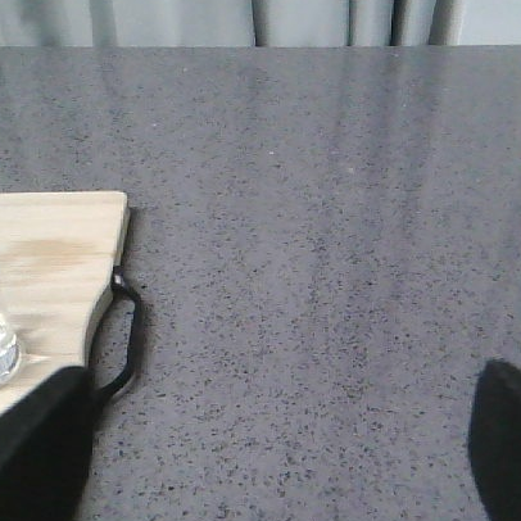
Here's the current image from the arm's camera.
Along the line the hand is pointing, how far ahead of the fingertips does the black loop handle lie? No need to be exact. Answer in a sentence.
In the pointing direction, the distance still to close between the jaws and the black loop handle is 26cm.
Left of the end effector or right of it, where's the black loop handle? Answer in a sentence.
Relative to the end effector, the black loop handle falls on the left.
